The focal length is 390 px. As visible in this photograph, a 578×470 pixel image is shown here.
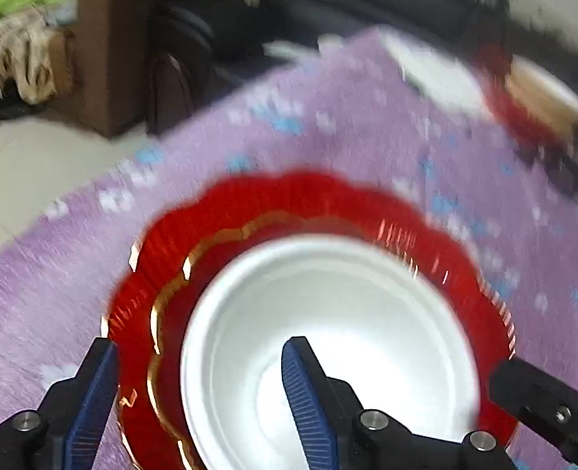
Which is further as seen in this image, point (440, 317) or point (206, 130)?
point (206, 130)

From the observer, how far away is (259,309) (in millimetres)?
162

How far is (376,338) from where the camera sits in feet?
0.588

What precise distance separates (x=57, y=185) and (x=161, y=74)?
1.817ft

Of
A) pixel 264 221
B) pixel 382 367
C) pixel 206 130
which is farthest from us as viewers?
pixel 206 130

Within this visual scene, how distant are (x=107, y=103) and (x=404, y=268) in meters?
1.361

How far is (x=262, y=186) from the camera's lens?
0.207 metres

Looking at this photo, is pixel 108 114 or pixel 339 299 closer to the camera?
pixel 339 299

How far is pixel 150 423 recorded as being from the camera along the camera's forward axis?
11.3 centimetres

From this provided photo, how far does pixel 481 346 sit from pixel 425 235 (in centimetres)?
7.3

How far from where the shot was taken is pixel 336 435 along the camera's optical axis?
0.075 metres

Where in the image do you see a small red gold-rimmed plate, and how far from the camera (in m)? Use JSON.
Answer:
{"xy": [165, 334], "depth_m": 0.135}

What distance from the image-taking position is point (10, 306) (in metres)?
0.157

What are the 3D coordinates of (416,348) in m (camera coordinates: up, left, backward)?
(-0.053, -0.063, -0.174)

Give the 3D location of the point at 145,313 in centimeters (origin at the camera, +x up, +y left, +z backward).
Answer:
(-3.1, 5.5, -14.1)

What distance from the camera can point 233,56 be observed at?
3.956 ft

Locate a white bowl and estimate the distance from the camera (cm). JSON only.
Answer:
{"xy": [333, 355], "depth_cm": 17.3}

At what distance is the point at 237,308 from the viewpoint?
0.154 metres

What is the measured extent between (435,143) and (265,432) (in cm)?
35.7

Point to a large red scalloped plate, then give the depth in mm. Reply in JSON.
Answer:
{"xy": [299, 195], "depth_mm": 215}
